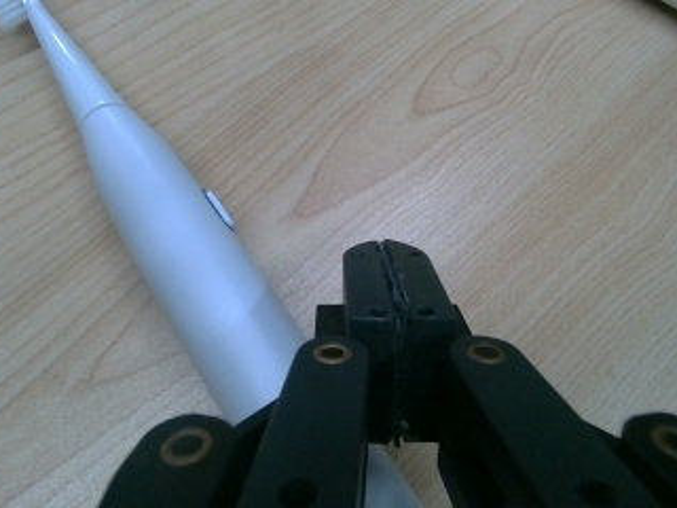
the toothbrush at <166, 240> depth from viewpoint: 12 centimetres.
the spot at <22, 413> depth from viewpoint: 11 centimetres.
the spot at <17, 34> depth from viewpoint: 16 centimetres.
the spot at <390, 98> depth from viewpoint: 16 centimetres.
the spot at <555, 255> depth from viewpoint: 14 centimetres.
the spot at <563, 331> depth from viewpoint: 13 centimetres.
